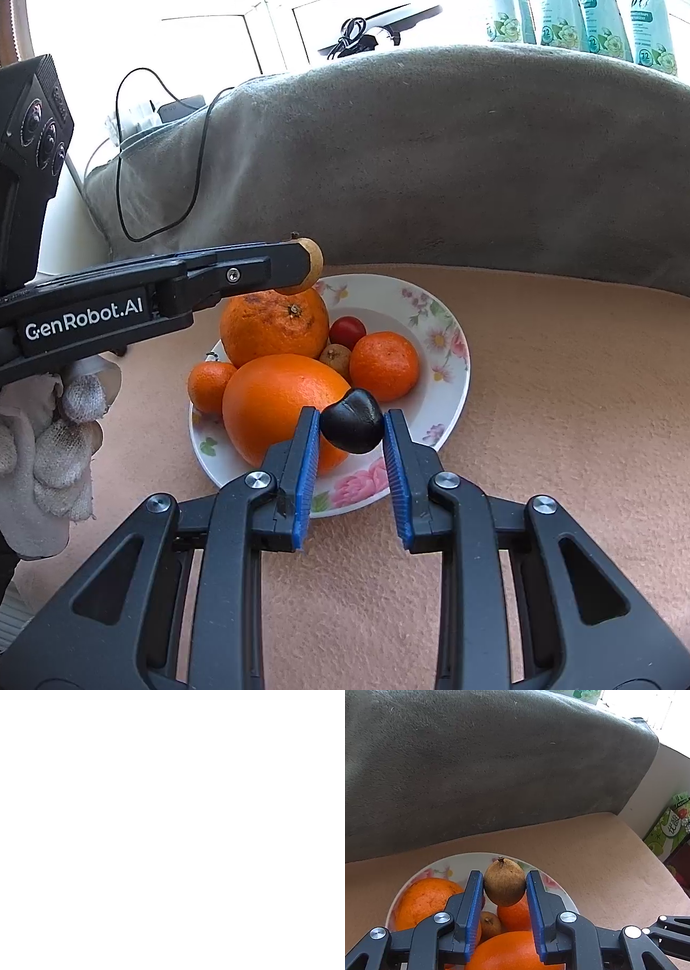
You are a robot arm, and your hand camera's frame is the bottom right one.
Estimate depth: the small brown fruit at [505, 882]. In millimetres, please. It's about 116 mm away.
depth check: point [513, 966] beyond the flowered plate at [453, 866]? no
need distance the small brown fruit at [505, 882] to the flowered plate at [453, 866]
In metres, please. 0.110 m or so.
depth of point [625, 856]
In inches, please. About 12.8 in from the camera.
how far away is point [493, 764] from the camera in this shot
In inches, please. About 7.6 in from the camera.
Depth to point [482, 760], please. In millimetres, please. Somewhere near 183 mm.
